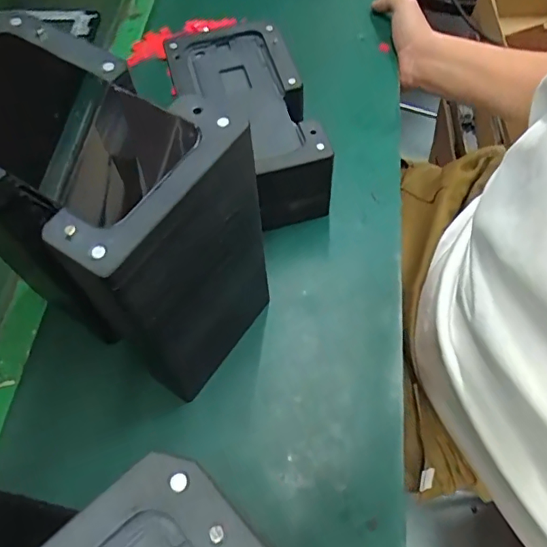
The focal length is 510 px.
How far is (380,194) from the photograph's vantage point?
491 mm

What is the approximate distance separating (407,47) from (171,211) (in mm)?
447

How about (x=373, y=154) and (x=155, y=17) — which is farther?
(x=155, y=17)

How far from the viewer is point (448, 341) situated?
0.403 meters

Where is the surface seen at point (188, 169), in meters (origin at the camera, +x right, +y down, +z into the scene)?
(-0.042, -0.051, 0.250)

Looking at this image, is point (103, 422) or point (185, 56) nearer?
point (103, 422)

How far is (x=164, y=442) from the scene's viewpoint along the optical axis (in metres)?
0.381

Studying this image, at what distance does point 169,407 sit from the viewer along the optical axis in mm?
396

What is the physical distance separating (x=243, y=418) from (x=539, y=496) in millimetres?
203

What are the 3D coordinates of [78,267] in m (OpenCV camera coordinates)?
(-0.088, -0.003, 0.231)

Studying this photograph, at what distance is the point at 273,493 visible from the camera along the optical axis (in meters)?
0.374

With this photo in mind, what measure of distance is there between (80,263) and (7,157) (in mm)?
300

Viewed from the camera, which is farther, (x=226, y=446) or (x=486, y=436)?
(x=226, y=446)

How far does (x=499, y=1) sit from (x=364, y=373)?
81.8 centimetres

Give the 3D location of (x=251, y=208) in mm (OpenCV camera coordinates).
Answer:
(-14, -41, 320)

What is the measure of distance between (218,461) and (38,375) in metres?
0.164

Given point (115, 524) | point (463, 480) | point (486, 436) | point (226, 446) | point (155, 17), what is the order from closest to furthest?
point (115, 524)
point (486, 436)
point (226, 446)
point (463, 480)
point (155, 17)

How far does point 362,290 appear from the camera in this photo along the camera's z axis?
0.443 m

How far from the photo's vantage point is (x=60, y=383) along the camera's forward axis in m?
0.414

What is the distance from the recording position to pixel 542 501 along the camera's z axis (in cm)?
27.2

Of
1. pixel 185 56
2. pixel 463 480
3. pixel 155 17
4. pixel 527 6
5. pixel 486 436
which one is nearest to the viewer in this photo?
pixel 486 436

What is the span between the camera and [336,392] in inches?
15.87

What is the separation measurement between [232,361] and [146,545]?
23.4 cm
